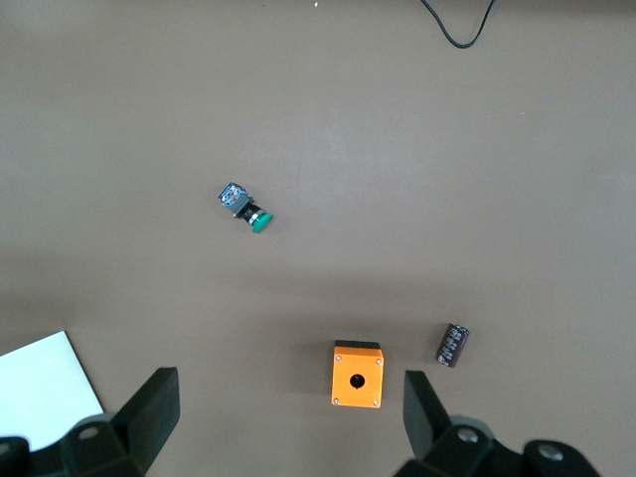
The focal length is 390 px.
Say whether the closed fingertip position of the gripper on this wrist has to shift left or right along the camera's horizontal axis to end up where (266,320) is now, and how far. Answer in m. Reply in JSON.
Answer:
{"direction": "left", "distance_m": 0.076}

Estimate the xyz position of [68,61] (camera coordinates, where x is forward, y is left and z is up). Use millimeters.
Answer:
(606, 402, 285)

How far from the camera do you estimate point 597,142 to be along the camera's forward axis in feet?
1.88

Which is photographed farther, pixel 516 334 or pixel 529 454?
pixel 516 334

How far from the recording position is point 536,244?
23.19 inches

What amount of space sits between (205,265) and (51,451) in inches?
20.66

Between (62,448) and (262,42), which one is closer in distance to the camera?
(62,448)

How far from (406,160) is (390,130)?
52 mm

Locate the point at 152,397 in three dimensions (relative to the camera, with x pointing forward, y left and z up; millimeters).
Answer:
(126, 56, -52)

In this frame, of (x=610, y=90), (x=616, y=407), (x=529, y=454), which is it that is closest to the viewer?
(x=529, y=454)

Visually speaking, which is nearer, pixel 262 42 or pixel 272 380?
pixel 262 42

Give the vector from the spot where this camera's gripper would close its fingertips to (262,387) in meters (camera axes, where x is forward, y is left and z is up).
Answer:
(0.466, 0.084, -0.182)

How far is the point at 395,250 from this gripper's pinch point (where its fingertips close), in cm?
45.8

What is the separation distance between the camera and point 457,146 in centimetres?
58.4

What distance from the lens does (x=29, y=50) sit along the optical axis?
0.61m

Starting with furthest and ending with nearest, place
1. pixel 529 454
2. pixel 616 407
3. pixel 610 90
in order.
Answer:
pixel 616 407
pixel 610 90
pixel 529 454

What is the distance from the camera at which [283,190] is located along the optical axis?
60.4 cm

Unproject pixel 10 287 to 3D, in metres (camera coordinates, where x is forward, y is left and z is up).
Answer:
(0.641, 0.522, -0.080)

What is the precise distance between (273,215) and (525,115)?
16.18 inches

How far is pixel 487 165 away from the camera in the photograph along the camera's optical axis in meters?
0.58

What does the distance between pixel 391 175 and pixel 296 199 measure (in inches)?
5.93

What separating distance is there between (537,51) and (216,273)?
59.7 cm

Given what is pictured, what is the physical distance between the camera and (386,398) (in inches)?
24.42

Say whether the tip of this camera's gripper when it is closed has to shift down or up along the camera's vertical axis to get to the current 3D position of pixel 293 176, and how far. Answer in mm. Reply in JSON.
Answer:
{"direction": "up", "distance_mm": 159}

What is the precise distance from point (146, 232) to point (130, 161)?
116mm

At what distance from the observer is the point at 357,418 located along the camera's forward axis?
625 mm

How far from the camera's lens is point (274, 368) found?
0.63m
